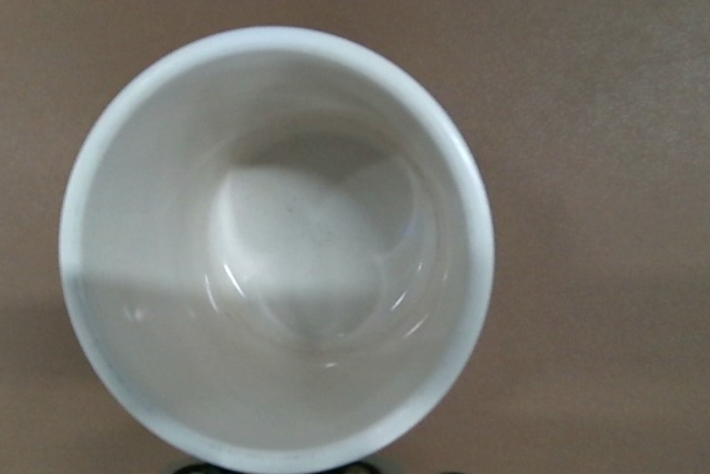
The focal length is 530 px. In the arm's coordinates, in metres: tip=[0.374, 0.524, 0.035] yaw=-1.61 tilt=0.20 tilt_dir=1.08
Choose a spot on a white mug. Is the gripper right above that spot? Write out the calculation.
White mug: pixel (275, 239)
Spot straight below the gripper: (288, 430)
Error right in the picture ≈ -0.009 m
Error up in the picture ≈ 0.059 m
Picture right, in the arm's axes = (cos(yaw), sin(yaw)) = (cos(-1.61), sin(-1.61)) = (-0.039, -0.999)
Picture up, in the arm's axes = (-sin(yaw), cos(yaw)) = (0.999, -0.039)
Move = error right × picture right + error up × picture up = -0.009 × (-0.039, -0.999) + 0.059 × (0.999, -0.039) = (0.059, 0.007) m
Goal = tip + move = (0.374, 0.524) + (0.059, 0.007) = (0.433, 0.531) m
Length of the move = √(0.059² + 0.007²) = 0.059 m
Lined up (within 0.02 m)? 0.059 ≥ 0.02, so no
